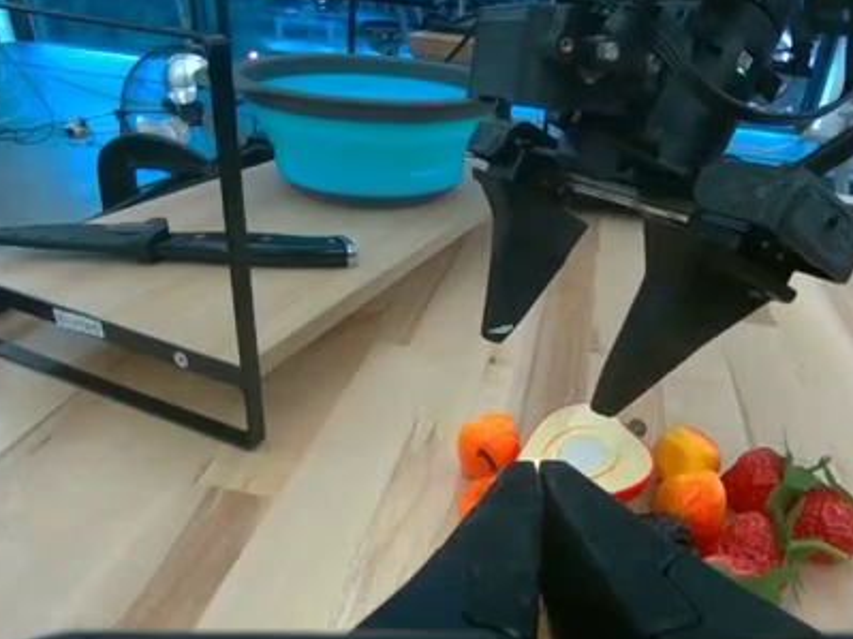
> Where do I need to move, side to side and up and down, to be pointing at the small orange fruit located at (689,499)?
Right: 7.7 cm, down: 9.7 cm.
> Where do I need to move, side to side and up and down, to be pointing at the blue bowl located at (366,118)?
Left: 8.7 cm, up: 5.6 cm.
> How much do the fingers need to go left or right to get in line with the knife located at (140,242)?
Left: 20.7 cm.
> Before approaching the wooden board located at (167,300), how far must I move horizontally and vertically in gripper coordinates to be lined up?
Left: 17.7 cm, down: 3.3 cm.
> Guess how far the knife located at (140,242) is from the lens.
39.4 cm.
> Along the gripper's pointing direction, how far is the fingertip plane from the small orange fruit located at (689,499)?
16.4 cm.
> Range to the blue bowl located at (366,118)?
44.6 cm.
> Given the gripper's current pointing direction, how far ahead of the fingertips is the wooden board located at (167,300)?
25.7 cm.
